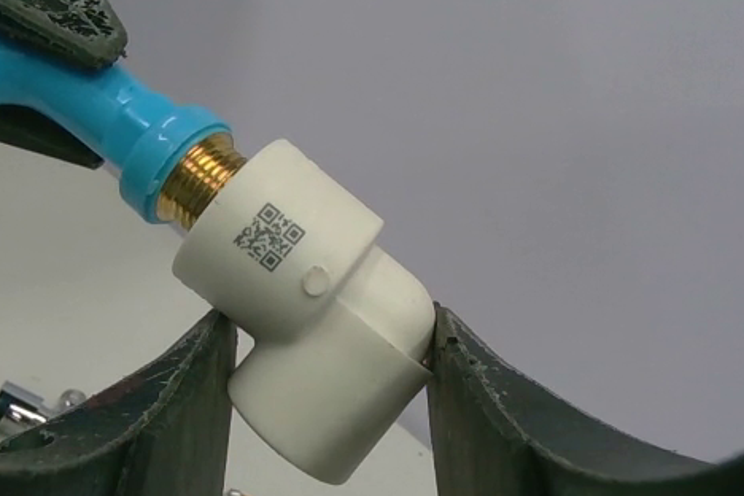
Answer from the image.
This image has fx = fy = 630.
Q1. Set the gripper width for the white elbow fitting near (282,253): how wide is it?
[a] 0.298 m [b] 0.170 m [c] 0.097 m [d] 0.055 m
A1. [d]

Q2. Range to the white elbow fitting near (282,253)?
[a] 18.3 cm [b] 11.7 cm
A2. [b]

